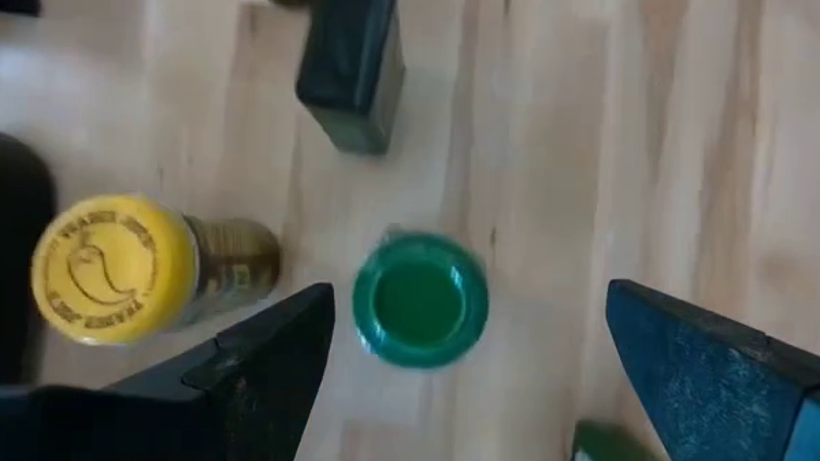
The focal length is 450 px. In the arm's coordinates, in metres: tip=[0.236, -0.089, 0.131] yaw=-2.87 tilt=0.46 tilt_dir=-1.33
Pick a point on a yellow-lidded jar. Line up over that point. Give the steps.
Yellow-lidded jar: at (143, 267)
Where the gripper would land: (455, 293)
Gap right in the picture ≈ -0.100 m
Gap up in the picture ≈ 0.009 m
Picture right, in the arm's axes = (cos(yaw), sin(yaw)) = (cos(-2.87), sin(-2.87)) = (-0.963, -0.268)
Picture up, in the arm's axes = (-sin(yaw), cos(yaw)) = (0.268, -0.963)
Move = gap right × picture right + gap up × picture up = -0.100 × (-0.963, -0.268) + 0.009 × (0.268, -0.963) = (0.099, 0.018) m
New position = tip + move = (0.236, -0.089) + (0.099, 0.018) = (0.335, -0.071) m
Length of the move = √(0.099² + 0.018²) = 0.101 m
Lined up to begin with (within 0.02 m)? 0.101 ≥ 0.02, so no
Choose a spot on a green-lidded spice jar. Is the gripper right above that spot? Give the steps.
Green-lidded spice jar: at (419, 297)
Where the gripper would land: (455, 293)
Gap right in the picture ≈ -0.011 m
Gap up in the picture ≈ -0.001 m
Picture right, in the arm's axes = (cos(yaw), sin(yaw)) = (cos(-2.87), sin(-2.87)) = (-0.963, -0.268)
Picture up, in the arm's axes = (-sin(yaw), cos(yaw)) = (0.268, -0.963)
Move = gap right × picture right + gap up × picture up = -0.011 × (-0.963, -0.268) + (-0.001) × (0.268, -0.963) = (0.010, 0.004) m
New position = tip + move = (0.236, -0.089) + (0.010, 0.004) = (0.246, -0.085) m
Length of the move = √(0.010² + 0.004²) = 0.011 m
Lined up (within 0.02 m)? 0.011 < 0.02, so yes
